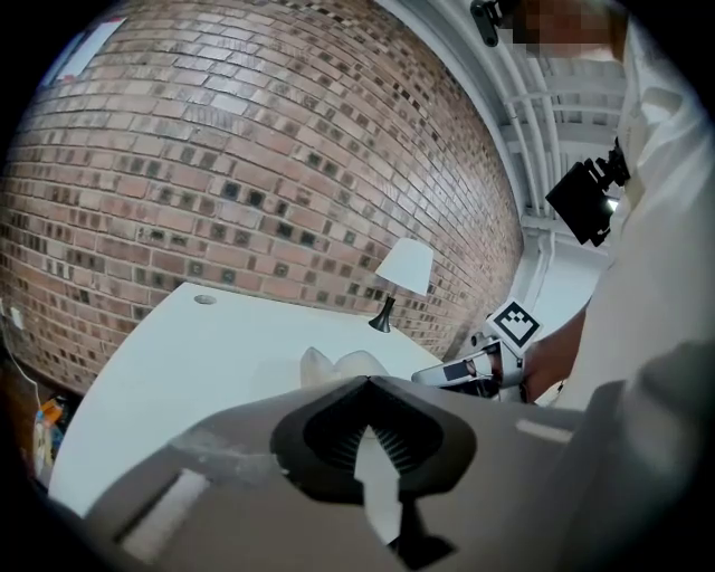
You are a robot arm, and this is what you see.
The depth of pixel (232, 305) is 38 centimetres.
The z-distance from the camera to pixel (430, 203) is 74 centimetres.
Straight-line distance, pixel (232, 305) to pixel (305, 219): 33 centimetres.
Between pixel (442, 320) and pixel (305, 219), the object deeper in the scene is pixel (442, 320).
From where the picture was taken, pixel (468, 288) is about 121 centimetres away.
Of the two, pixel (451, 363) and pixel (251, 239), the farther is pixel (251, 239).
